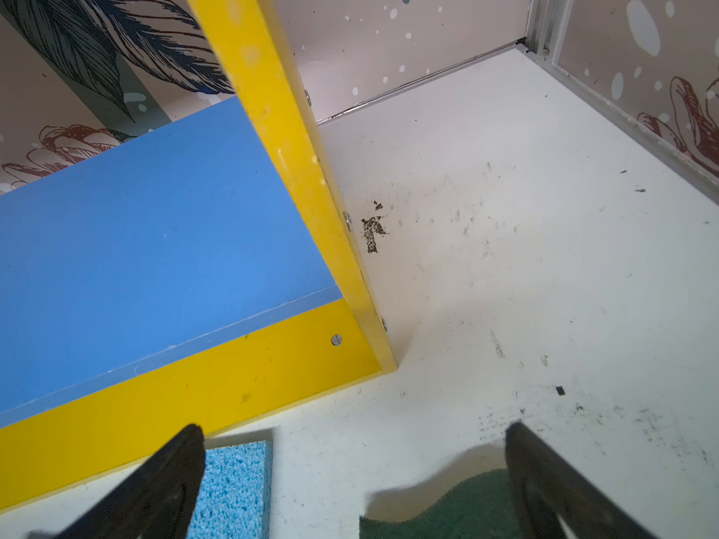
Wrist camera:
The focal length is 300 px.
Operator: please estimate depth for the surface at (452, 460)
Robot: The depth is 21.4 centimetres.
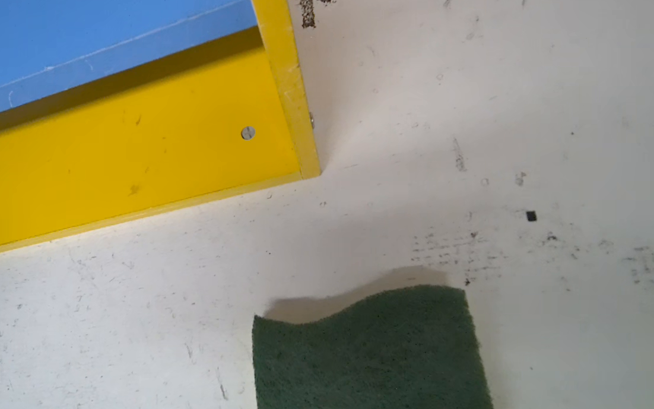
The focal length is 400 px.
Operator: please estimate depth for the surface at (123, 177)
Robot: The depth is 26.5 centimetres.
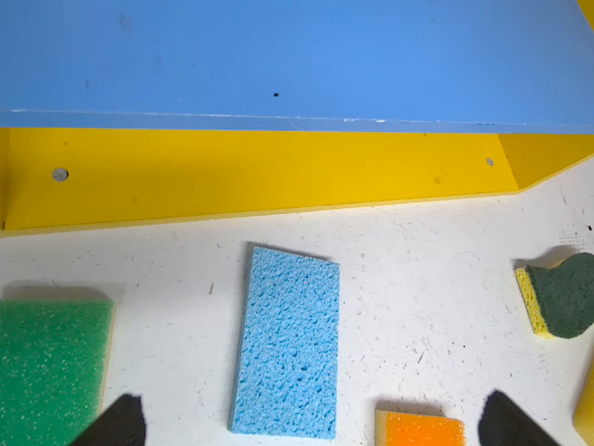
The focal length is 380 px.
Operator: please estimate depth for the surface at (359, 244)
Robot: The depth is 35.3 centimetres.
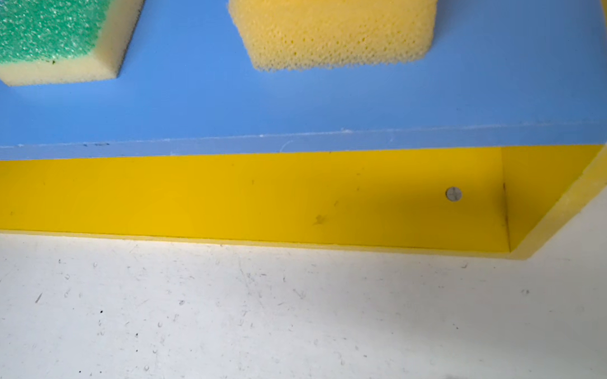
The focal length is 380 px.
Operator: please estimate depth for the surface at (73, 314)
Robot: The depth is 29.6 centimetres.
